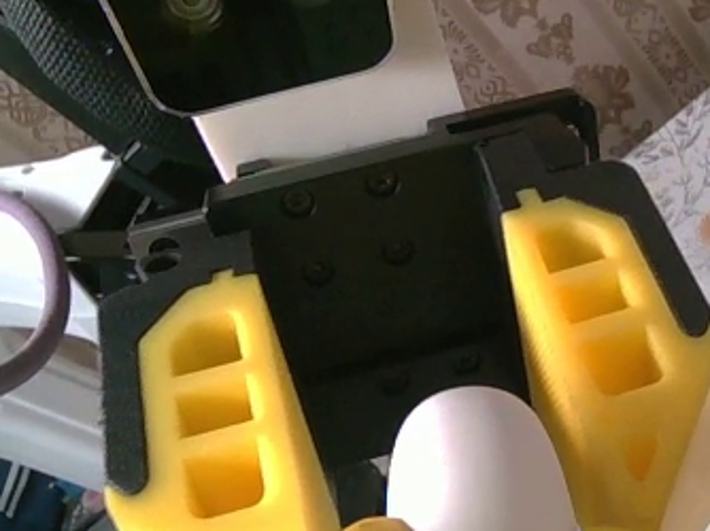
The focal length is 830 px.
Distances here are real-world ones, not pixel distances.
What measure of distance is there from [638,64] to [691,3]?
70 mm

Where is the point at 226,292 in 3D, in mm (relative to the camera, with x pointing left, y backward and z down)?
(20, -138, 4)

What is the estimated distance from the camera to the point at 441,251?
0.16 meters

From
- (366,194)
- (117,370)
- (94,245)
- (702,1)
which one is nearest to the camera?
(117,370)

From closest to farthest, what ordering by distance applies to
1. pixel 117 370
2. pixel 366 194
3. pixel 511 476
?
pixel 511 476 < pixel 117 370 < pixel 366 194

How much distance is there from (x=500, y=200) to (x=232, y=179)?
2.23 inches

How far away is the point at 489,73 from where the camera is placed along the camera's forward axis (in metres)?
0.72

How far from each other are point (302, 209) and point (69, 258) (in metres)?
0.17

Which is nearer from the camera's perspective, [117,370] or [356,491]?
[117,370]

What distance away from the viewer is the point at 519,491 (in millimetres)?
86

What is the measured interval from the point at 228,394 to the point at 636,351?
60 mm

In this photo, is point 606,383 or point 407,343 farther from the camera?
point 407,343

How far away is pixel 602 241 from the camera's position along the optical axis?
131mm

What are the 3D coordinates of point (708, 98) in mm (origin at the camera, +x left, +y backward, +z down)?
(-291, -648, -138)

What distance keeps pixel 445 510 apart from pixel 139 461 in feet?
0.17

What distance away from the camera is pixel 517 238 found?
0.442 ft

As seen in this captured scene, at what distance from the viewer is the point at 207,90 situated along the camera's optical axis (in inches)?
5.51

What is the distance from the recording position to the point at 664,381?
0.11 metres

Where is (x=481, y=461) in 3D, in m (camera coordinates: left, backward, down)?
(-0.014, -0.089, 0.021)

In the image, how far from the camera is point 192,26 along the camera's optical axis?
0.427 feet

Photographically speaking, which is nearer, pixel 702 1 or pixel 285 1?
pixel 285 1

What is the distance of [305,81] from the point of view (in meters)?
0.14

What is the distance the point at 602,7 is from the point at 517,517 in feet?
2.25
